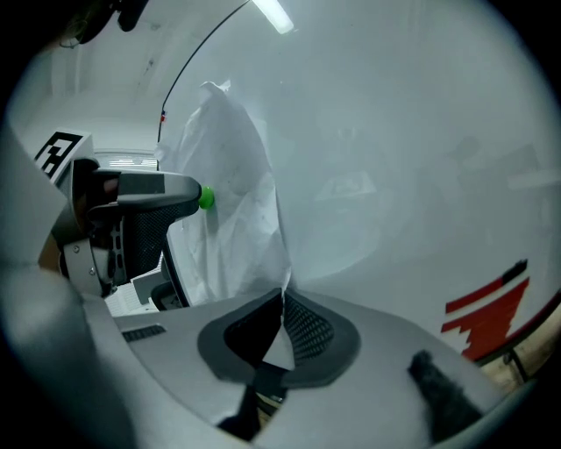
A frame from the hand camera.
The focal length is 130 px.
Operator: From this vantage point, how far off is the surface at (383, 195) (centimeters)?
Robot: 6.5 centimeters
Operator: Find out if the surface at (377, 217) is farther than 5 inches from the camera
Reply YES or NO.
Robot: NO
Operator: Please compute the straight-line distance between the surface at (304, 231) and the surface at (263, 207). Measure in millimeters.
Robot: 40 millimeters
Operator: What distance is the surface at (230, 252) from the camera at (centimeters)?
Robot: 13.7 centimeters
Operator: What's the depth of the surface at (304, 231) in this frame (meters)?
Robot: 0.093 meters
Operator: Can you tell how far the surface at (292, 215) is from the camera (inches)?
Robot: 3.8 inches
